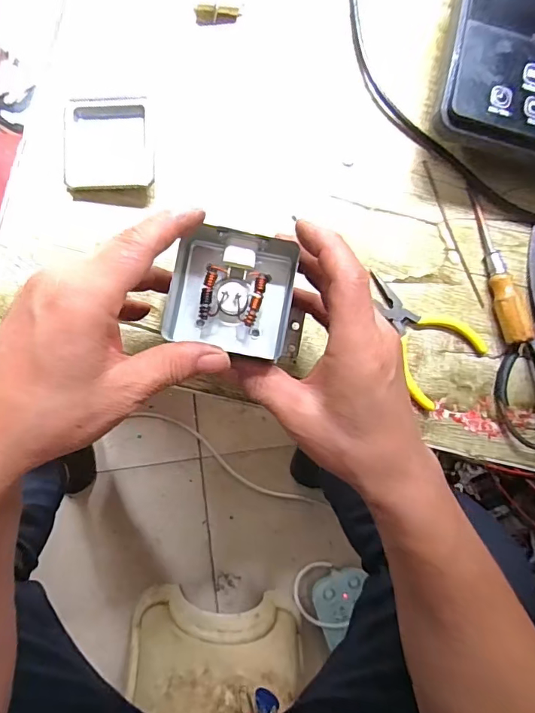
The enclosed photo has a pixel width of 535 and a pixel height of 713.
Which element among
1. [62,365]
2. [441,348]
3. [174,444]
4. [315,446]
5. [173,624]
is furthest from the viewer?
[174,444]

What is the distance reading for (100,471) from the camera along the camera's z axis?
79.3cm

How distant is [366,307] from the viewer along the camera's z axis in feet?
0.809

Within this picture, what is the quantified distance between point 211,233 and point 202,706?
0.595 metres

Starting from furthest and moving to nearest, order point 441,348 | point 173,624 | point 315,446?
point 173,624 > point 441,348 > point 315,446

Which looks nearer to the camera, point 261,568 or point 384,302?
point 384,302

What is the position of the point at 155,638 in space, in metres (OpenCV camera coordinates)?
(-0.176, 0.441, 0.698)

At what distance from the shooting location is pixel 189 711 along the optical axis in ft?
1.822

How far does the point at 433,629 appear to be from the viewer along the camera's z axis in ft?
0.970

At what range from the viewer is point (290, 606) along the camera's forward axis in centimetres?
82.4

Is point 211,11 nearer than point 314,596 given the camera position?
Yes

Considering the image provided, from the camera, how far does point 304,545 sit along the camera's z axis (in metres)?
0.845

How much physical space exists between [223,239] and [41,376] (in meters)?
0.131

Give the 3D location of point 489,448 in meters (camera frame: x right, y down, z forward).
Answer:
(0.197, 0.082, 0.406)

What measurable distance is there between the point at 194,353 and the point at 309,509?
663mm

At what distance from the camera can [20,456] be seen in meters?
0.205

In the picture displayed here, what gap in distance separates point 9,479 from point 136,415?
0.604 m

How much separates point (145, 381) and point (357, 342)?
11.4cm

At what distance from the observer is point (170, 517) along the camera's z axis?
2.689ft

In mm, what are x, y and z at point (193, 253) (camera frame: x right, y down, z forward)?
(-48, -67, 295)

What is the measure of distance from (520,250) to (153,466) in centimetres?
66.0

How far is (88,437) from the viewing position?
0.736 ft
